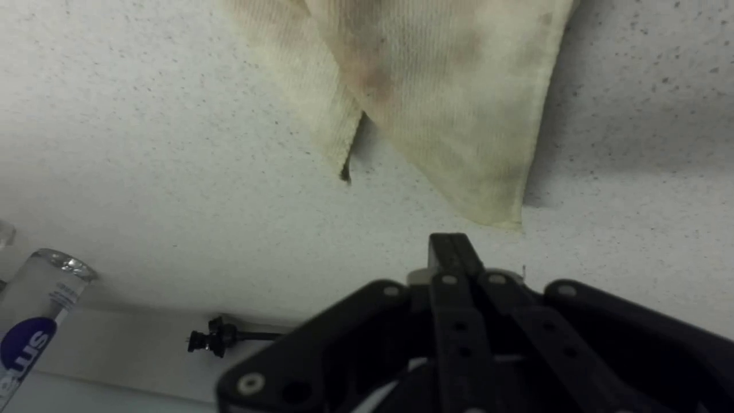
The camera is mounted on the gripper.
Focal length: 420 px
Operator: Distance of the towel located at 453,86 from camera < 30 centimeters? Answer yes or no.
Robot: Yes
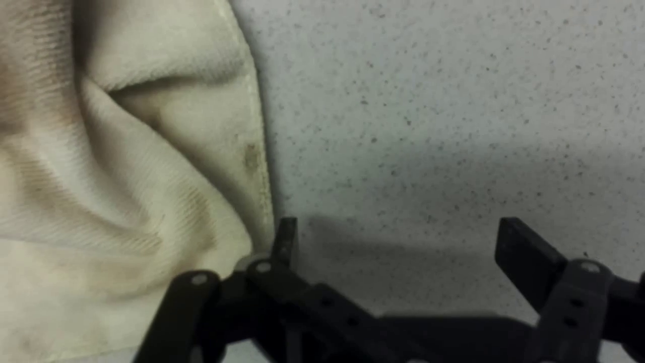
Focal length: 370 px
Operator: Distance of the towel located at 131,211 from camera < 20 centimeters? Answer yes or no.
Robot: Yes
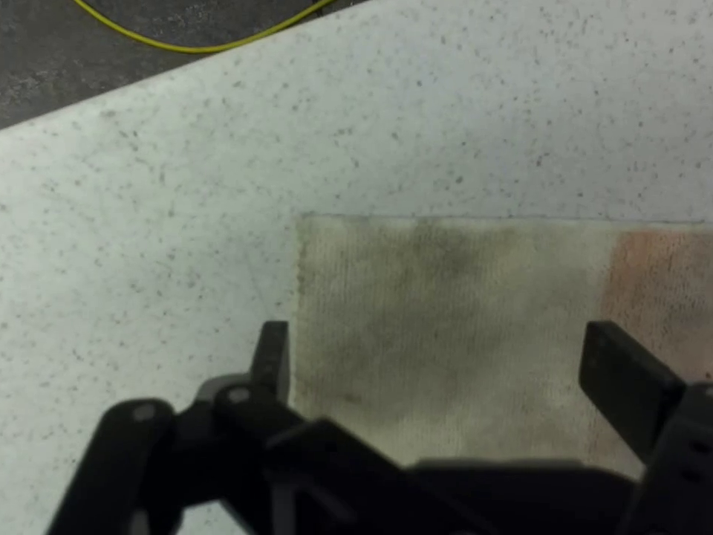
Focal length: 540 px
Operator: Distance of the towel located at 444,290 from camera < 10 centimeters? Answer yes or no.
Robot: No
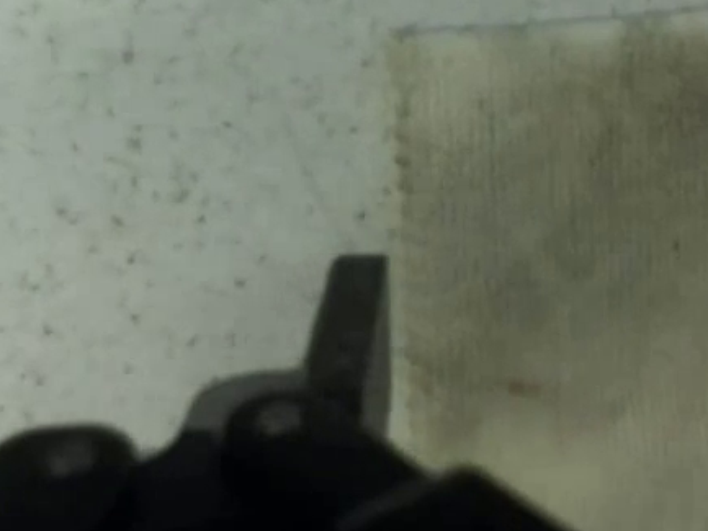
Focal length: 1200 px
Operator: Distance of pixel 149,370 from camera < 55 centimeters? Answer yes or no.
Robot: Yes
